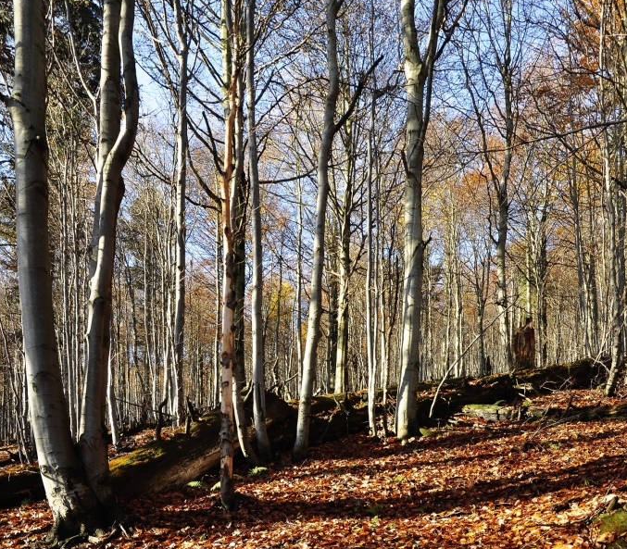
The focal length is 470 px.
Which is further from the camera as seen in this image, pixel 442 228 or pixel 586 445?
pixel 442 228

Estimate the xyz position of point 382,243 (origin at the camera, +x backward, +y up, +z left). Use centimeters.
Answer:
(-900, 60, -131)

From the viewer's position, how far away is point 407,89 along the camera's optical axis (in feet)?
23.8

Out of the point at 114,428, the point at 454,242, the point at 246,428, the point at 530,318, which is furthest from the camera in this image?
the point at 454,242

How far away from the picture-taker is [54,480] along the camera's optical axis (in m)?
4.02

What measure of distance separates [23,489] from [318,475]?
11.2 feet

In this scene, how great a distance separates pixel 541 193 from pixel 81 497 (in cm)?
1742

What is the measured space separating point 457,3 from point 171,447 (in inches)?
376

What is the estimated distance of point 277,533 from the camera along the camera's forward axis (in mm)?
4192

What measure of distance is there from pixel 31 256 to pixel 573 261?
982 inches

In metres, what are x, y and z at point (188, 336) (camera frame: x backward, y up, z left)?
(-24.75, -3.24, 6.52)

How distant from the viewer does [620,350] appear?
782 cm

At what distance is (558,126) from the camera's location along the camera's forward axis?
9.32 meters

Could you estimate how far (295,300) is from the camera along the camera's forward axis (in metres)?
18.1

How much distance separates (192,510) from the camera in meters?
4.91

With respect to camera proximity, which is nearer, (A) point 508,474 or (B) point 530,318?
(A) point 508,474

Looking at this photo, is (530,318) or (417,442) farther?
(530,318)

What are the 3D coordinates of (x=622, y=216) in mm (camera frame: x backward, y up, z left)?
(-12069, 1499, -7939)

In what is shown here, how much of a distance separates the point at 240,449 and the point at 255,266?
2.64 m

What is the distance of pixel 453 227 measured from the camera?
64.2 ft

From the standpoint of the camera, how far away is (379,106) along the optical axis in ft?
35.1

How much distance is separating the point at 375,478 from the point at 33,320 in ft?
13.7

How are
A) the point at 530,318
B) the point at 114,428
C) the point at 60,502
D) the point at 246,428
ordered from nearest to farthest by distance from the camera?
the point at 60,502, the point at 246,428, the point at 114,428, the point at 530,318
